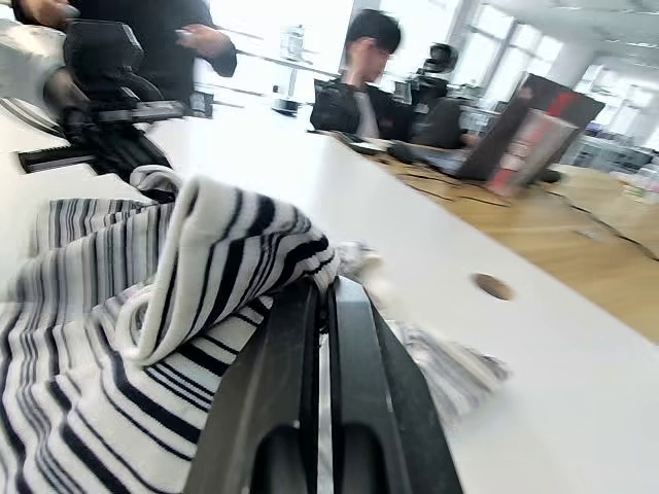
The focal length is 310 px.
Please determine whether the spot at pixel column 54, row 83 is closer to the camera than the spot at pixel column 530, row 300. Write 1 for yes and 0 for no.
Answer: 1
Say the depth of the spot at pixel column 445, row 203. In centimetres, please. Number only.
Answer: 59.9
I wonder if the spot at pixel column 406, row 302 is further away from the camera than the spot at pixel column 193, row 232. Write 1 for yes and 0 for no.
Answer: 1
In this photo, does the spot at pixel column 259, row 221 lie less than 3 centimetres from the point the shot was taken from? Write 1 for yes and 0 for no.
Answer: 0
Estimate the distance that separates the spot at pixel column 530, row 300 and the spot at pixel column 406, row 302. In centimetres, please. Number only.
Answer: 16.4
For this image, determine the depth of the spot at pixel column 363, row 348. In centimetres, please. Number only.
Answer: 6.5
